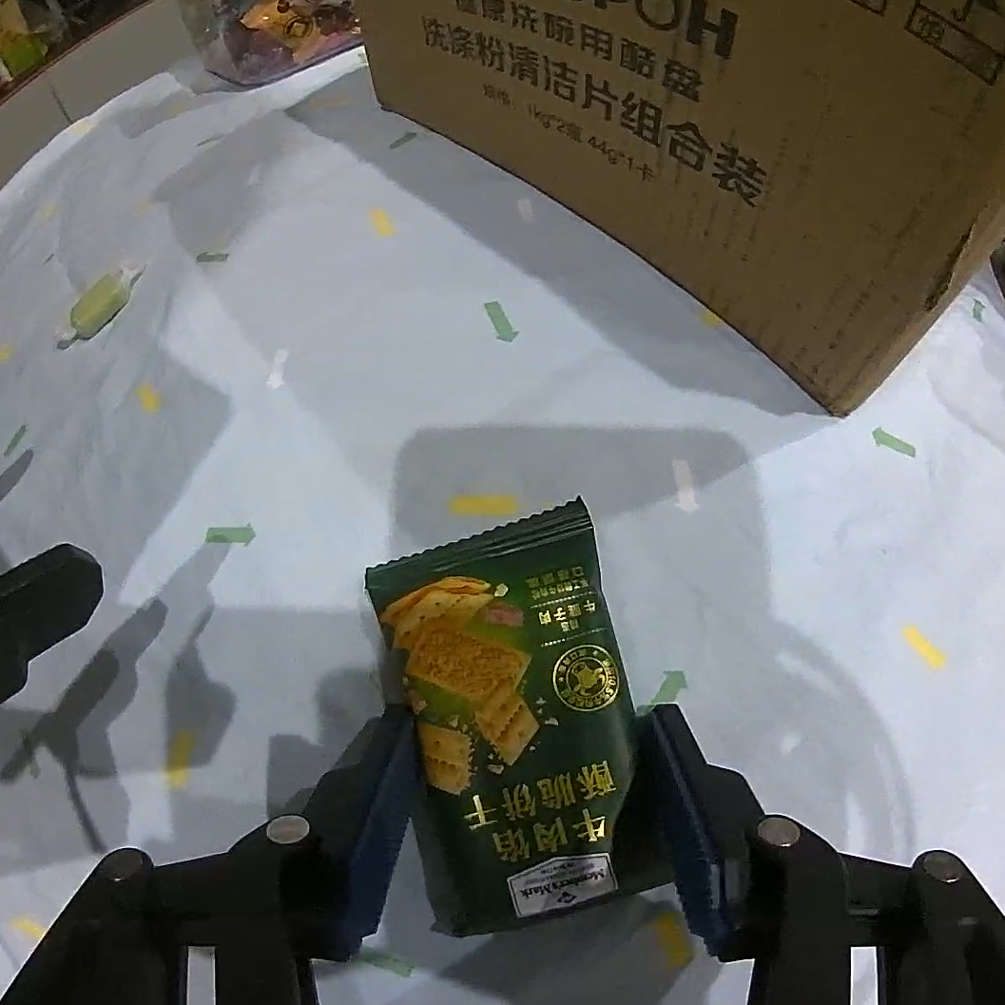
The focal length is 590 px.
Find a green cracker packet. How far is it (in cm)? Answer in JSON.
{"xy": [535, 820], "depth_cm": 10.6}
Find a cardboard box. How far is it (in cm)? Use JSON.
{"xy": [810, 111], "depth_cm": 7.9}
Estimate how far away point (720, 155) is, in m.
0.107
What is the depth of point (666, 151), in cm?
11.8
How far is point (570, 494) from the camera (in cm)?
14.0
